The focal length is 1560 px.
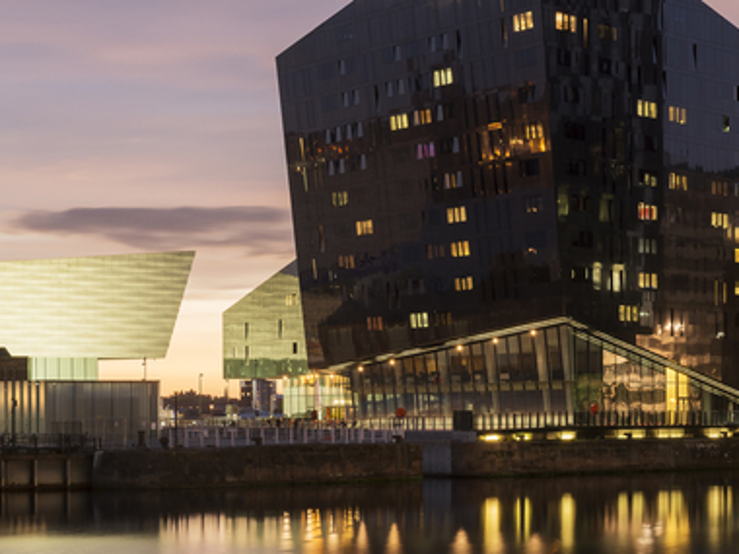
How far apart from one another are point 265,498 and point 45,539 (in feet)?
62.4

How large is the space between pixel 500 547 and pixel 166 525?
16886mm

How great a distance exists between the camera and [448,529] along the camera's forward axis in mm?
64572

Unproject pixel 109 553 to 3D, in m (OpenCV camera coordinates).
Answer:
(-9.46, 10.15, 58.33)

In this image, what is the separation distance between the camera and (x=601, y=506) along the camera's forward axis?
249 feet

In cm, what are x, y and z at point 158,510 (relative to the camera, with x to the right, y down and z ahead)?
(-996, 1111, 7533)

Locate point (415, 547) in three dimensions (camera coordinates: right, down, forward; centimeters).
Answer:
(171, 1012, 5829)

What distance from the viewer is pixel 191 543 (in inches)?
2402

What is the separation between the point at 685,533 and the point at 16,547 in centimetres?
2626

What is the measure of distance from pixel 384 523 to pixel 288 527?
165 inches

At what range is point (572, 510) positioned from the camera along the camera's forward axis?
73.7m

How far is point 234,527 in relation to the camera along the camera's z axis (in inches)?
2625

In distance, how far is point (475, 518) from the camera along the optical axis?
69.6 metres

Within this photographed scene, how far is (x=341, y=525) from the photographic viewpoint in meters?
66.9

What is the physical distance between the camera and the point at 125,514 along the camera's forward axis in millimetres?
73702

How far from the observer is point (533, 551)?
5679cm
